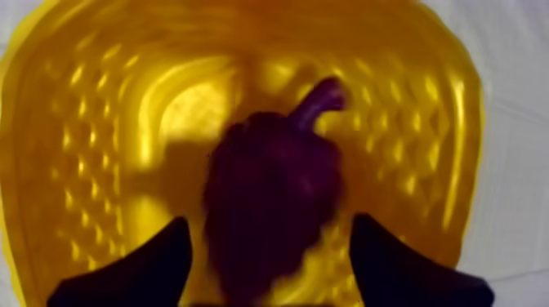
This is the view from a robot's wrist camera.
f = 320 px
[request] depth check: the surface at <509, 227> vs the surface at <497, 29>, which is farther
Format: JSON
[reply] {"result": "surface at <509, 227>"}
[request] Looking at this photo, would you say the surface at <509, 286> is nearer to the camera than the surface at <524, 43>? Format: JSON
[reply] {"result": false}
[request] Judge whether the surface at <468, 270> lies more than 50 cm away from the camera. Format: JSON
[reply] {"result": false}
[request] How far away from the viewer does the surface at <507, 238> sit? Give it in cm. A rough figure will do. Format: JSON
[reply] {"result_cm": 23}
